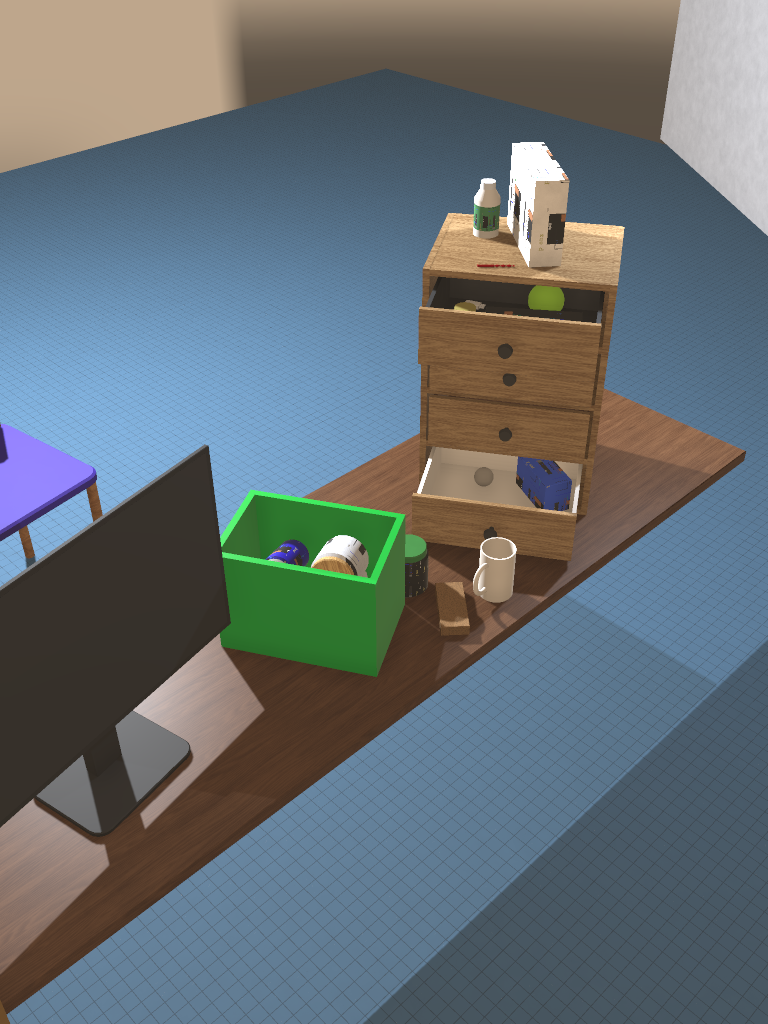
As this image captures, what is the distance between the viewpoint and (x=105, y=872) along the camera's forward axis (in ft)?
5.248

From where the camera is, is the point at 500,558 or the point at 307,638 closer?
the point at 307,638

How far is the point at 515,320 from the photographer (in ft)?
6.263

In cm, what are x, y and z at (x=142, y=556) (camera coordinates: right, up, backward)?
(-36.7, -6.8, -162.1)

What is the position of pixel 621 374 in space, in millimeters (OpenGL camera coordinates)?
(906, 524, -4069)

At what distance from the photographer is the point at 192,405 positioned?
3.908m

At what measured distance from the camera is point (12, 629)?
1438 mm

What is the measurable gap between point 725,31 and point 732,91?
1.009 feet

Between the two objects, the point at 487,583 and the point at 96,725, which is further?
the point at 487,583

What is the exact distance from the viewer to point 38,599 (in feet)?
4.792

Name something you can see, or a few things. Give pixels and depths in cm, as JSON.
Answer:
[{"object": "ball", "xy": [483, 476], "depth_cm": 232.7}, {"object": "box", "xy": [544, 483], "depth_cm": 223.2}]

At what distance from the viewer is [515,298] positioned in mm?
2196

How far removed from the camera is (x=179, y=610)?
175.0cm

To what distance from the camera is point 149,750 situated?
1.773 metres

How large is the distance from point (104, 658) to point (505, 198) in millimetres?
4443

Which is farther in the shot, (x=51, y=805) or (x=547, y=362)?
(x=547, y=362)

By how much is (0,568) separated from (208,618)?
1585 mm

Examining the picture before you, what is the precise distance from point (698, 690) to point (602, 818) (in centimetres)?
50.6
